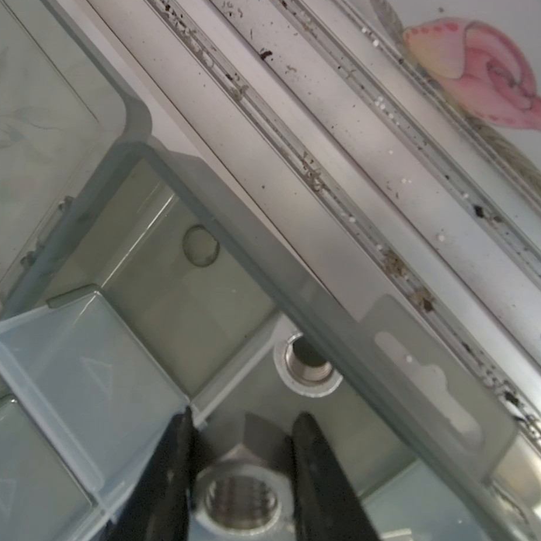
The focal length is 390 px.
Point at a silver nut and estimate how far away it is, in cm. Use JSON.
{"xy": [243, 450], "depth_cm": 7.8}
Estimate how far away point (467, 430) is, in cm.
9.2
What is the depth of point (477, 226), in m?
0.172
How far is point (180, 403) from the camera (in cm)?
15.5
